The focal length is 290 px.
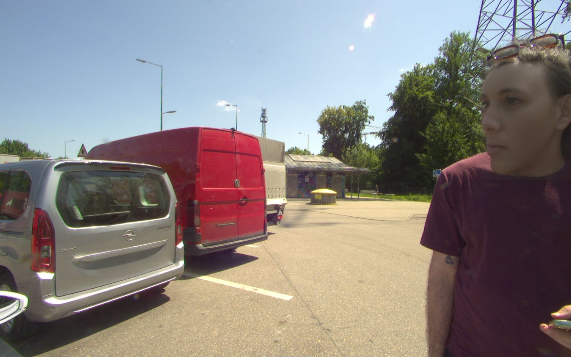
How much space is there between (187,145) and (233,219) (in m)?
1.51

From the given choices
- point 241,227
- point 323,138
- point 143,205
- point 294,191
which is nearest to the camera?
point 143,205

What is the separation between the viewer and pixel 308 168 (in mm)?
27865

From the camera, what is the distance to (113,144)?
267 inches

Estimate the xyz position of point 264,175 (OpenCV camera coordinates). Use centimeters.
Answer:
(-45, -19, 630)

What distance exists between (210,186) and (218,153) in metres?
0.60

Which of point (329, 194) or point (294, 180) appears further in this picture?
point (294, 180)

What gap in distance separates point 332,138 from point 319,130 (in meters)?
5.79

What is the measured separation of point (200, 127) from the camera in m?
5.04

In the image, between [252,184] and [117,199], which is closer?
[117,199]

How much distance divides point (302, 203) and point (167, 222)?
18959mm

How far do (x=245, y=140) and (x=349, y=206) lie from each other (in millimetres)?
14689

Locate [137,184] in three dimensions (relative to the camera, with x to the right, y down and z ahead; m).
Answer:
(-2.17, 0.01, 4.27)

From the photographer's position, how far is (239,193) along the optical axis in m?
5.55

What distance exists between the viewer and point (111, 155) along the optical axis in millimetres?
6770

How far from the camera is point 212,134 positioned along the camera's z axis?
17.0 ft

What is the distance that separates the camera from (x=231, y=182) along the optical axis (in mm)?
5415

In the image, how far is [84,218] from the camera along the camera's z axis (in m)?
3.26

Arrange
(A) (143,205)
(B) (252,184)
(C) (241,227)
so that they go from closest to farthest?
(A) (143,205)
(C) (241,227)
(B) (252,184)

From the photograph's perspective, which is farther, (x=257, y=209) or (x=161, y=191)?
(x=257, y=209)

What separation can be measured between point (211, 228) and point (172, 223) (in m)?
1.15

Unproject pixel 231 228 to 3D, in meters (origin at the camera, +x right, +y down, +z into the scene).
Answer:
(-0.99, 0.78, 5.31)

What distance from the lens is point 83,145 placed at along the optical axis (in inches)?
644
